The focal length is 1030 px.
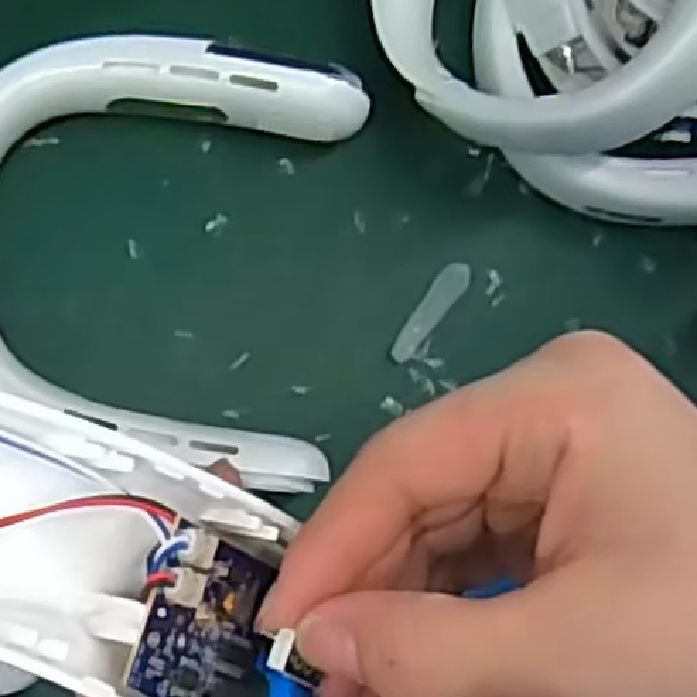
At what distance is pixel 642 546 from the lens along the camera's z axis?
17.7cm

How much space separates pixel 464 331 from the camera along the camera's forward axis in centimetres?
57.1

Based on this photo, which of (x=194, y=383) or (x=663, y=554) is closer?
(x=663, y=554)

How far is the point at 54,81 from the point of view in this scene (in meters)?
0.493

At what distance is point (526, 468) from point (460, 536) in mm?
40

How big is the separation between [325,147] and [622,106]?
0.152 meters

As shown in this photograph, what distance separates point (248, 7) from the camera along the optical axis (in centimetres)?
56.6

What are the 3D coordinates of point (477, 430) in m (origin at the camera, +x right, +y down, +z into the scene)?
(0.023, 0.015, 0.186)

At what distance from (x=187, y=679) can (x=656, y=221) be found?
45.7cm

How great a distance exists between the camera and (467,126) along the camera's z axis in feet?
1.730

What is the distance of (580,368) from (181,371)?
37.4cm

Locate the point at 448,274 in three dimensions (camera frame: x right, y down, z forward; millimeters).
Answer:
(53, -39, 568)

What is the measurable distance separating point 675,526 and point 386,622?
0.051 m

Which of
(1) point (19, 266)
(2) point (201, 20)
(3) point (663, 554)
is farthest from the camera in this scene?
(2) point (201, 20)

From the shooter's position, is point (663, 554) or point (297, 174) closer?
point (663, 554)

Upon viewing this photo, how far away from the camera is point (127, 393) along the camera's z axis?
0.527m

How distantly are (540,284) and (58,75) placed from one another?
0.906 ft

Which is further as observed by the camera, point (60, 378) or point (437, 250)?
point (437, 250)

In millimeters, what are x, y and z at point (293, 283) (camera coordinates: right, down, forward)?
(-30, -34, 551)

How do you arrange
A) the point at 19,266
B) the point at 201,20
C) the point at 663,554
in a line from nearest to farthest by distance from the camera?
the point at 663,554
the point at 19,266
the point at 201,20

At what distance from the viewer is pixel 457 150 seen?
0.580m

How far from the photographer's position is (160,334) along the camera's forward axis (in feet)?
1.756

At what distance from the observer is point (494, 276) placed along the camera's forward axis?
57.8 cm
